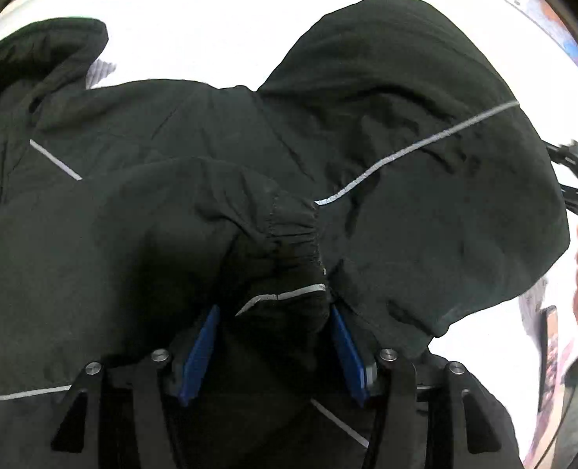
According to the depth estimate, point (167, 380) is 2.4 inches from the camera.
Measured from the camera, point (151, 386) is 2.1 inches away.
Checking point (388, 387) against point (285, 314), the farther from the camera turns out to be point (285, 314).
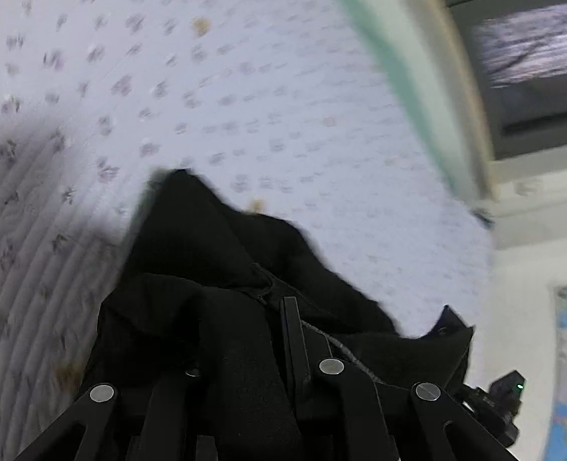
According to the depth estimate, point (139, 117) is 8.0 inches from the camera.
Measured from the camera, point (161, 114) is 8.6 inches away.
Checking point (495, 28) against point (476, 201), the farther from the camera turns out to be point (476, 201).
